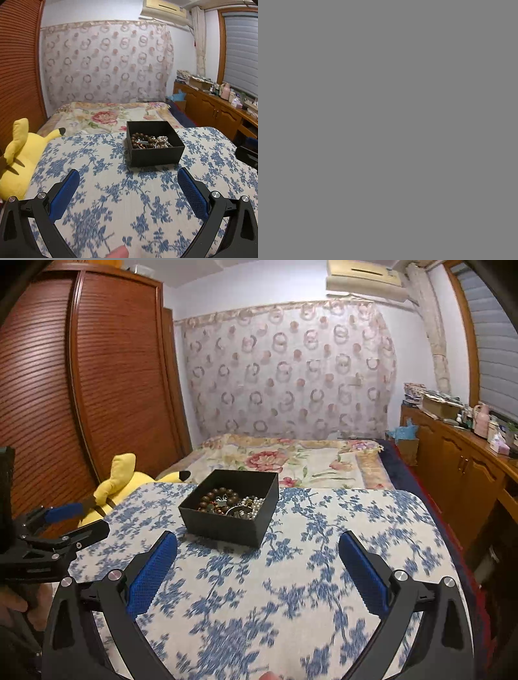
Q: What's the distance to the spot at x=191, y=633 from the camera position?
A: 0.16 m
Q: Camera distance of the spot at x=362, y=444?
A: 1.27 m
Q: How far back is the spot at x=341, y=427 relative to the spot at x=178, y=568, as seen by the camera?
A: 1.72 m
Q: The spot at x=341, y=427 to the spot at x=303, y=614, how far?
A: 2.11 m
